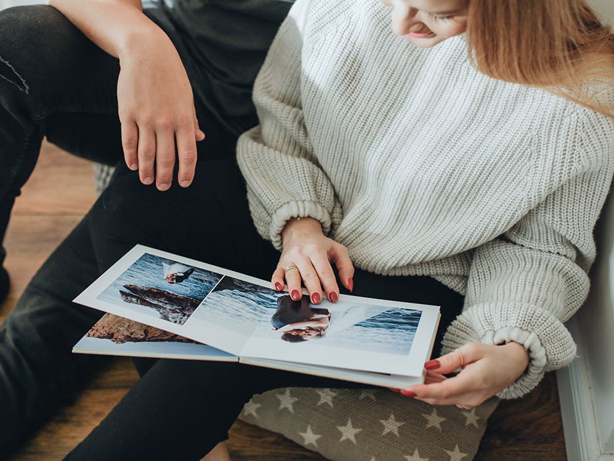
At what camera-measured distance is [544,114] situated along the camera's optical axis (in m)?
0.75

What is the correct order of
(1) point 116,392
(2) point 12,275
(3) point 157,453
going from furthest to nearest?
(2) point 12,275 → (1) point 116,392 → (3) point 157,453

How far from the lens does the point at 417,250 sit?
2.73 ft

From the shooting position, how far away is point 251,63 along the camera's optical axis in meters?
1.07

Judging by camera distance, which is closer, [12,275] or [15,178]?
[15,178]

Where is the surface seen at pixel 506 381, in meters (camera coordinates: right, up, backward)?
(0.22, -0.17, -0.70)

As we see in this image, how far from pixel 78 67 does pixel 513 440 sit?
867 millimetres

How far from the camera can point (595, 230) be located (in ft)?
2.94

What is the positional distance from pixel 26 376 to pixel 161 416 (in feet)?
1.05

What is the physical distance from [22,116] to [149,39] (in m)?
0.22

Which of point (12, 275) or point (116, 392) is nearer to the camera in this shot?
point (116, 392)

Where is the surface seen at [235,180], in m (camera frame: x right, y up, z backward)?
(-0.11, 0.08, -0.96)

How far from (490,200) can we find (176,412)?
1.52 ft

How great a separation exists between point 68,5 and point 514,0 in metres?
0.63

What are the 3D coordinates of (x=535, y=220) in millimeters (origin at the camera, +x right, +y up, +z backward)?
(286, 12, -785)

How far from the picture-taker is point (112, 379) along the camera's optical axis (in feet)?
3.46

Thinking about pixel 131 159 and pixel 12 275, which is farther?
pixel 12 275

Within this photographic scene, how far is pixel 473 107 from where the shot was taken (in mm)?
794

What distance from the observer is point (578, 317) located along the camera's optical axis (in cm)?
101

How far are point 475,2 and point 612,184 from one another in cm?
39

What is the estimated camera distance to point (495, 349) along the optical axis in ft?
2.28

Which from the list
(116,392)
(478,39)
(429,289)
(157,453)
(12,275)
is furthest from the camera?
(12,275)

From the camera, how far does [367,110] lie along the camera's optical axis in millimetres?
870
